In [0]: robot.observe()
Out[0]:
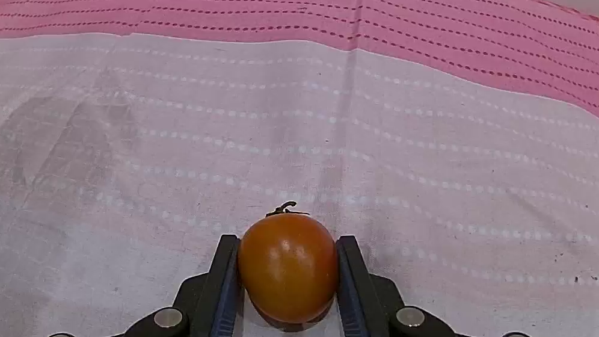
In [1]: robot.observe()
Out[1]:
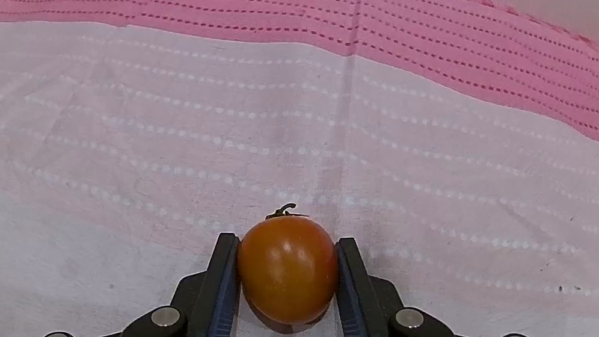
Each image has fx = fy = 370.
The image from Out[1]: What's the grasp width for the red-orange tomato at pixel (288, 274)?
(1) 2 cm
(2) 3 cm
(2) 3 cm
